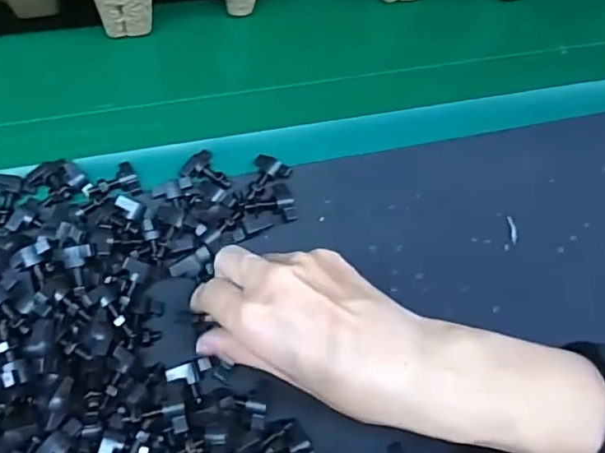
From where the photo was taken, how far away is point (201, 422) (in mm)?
301

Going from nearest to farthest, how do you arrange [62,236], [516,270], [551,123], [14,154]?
[62,236] < [516,270] < [551,123] < [14,154]

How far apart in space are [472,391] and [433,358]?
21 mm

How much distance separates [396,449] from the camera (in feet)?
1.118

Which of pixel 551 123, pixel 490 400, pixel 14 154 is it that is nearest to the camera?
pixel 490 400

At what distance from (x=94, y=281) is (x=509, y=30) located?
1.241 ft

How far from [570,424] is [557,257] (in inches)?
6.39

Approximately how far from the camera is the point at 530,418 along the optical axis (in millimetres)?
251

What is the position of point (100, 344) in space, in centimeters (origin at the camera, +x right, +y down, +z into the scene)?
(-10.6, 6.0, 28.3)

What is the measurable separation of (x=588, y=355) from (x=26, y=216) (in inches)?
11.79

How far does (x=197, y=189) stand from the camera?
349 mm

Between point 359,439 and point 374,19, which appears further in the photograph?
point 374,19

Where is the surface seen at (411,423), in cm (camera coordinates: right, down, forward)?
(4.4, 8.3, 25.5)

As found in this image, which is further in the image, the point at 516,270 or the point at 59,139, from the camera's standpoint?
the point at 59,139

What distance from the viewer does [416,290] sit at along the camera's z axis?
36.6cm

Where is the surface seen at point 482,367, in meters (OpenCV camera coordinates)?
(0.075, 0.059, 0.259)

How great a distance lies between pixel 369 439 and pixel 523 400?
0.114 metres

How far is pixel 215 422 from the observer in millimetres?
303

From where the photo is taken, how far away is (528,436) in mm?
250

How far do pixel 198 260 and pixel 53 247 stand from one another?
8.3 centimetres

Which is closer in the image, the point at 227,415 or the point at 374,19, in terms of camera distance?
the point at 227,415

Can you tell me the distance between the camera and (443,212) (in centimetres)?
38.5

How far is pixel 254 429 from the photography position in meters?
0.303
